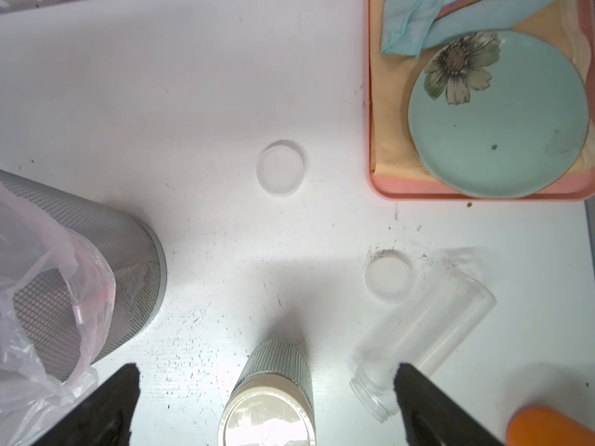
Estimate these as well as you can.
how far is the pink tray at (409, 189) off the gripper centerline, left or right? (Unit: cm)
right 18.6 cm

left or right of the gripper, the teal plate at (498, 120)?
right

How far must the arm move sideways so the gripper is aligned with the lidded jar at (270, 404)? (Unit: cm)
right 0.3 cm

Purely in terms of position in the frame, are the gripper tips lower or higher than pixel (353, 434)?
higher

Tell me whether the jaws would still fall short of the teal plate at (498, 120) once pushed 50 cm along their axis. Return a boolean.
false

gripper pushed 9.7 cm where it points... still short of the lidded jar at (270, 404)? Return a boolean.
false

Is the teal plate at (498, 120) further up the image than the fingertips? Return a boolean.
true

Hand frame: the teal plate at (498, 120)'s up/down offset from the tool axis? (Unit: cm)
up 5.6 cm

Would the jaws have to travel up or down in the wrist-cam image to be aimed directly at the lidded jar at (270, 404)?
down

